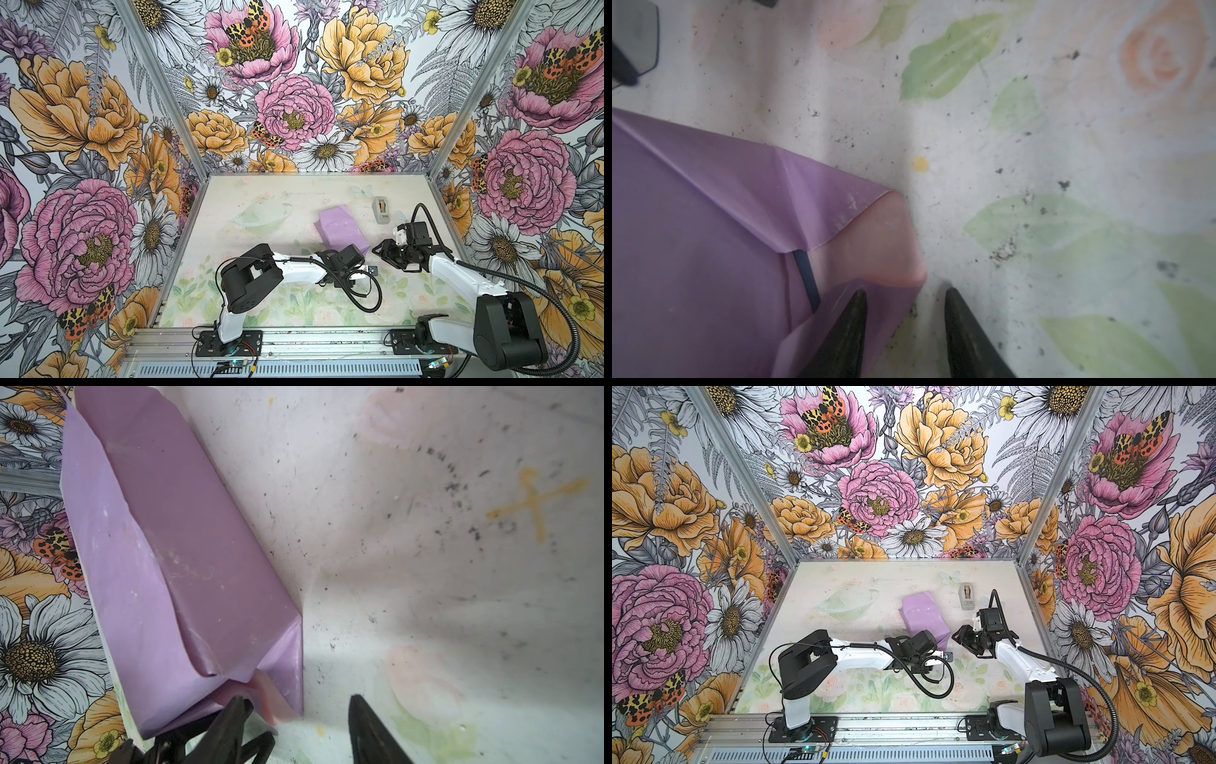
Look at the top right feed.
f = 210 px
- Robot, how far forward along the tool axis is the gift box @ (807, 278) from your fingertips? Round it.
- 2 cm
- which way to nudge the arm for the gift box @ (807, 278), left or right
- Left
